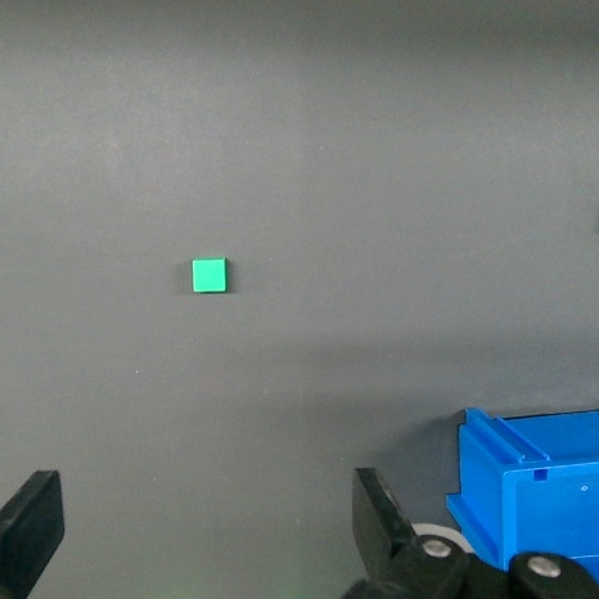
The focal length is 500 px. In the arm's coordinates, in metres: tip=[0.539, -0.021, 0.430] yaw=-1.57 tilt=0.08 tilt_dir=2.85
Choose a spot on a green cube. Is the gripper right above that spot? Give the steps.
Green cube: pixel (210, 277)
Spot straight below the gripper: (240, 307)
Error right in the picture ≈ -0.034 m
Error up in the picture ≈ 0.038 m
Picture right, in the arm's axes = (cos(yaw), sin(yaw)) = (cos(-1.57), sin(-1.57)) = (0.001, -1.000)
Picture up, in the arm's axes = (-sin(yaw), cos(yaw)) = (1.000, 0.001)
Move = error right * picture right + error up * picture up = -0.034 * (0.001, -1.000) + 0.038 * (1.000, 0.001) = (0.038, 0.034) m
New position = tip + move = (0.539, -0.021) + (0.038, 0.034) = (0.577, 0.013) m
Length of the move = sqrt(0.038^2 + 0.034^2) = 0.051 m
Lined up (within 0.02 m)? 0.051 >= 0.02, so no
